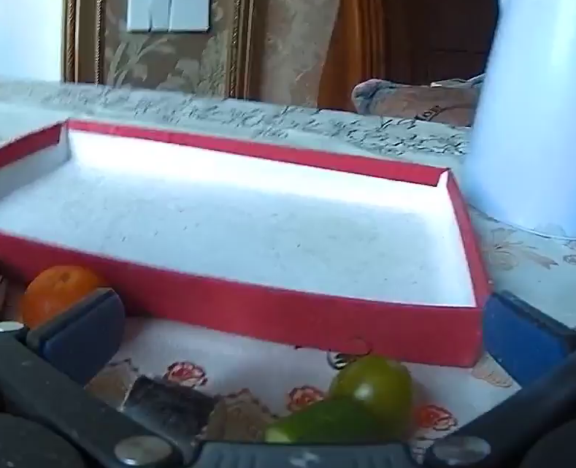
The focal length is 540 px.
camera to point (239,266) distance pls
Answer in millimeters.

312 mm

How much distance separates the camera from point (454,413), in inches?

8.5 in

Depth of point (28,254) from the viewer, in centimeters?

24.8 cm

